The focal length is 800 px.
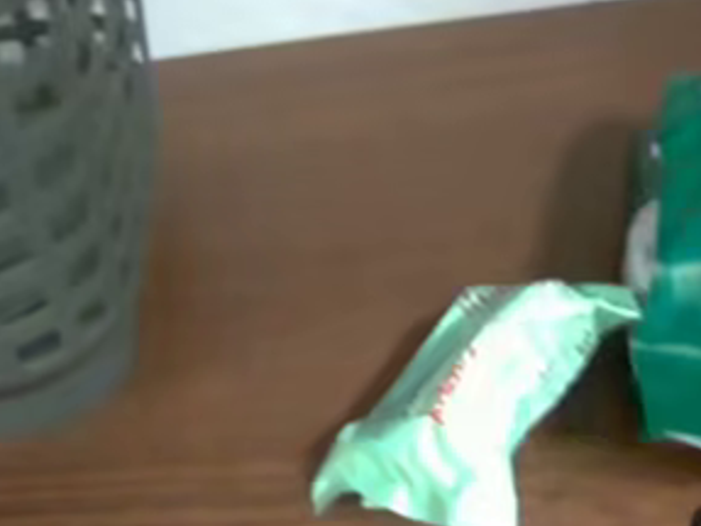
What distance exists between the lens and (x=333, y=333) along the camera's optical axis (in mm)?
355

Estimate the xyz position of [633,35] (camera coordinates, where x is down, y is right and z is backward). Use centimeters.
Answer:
(-15.9, 19.6, -56.7)

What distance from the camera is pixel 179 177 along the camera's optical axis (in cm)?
46.8

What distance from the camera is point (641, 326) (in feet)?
0.914

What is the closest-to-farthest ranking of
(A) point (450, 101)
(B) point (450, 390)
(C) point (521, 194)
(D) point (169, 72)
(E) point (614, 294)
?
(B) point (450, 390), (E) point (614, 294), (C) point (521, 194), (A) point (450, 101), (D) point (169, 72)

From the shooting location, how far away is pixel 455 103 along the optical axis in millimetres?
510

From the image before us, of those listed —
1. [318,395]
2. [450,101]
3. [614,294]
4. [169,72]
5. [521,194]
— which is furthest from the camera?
[169,72]

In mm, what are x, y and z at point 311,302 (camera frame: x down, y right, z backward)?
(18, -19, -373)

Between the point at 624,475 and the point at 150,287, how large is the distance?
0.230m

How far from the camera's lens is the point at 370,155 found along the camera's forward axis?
470 mm

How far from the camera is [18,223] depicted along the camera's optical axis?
0.261 m

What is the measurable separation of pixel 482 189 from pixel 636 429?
0.168 metres

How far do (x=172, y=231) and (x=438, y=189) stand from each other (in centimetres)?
14.7

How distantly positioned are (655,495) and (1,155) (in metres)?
0.248

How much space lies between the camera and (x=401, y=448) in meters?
0.250

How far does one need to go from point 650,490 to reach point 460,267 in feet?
0.449

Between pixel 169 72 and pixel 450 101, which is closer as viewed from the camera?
pixel 450 101

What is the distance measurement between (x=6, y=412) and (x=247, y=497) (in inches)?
4.34

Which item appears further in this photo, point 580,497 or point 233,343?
point 233,343

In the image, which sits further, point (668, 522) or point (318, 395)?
point (318, 395)

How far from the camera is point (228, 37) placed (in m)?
0.606

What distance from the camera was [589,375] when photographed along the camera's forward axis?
0.327 meters

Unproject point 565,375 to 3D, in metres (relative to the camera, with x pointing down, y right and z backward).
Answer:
(0.039, 0.075, -0.285)
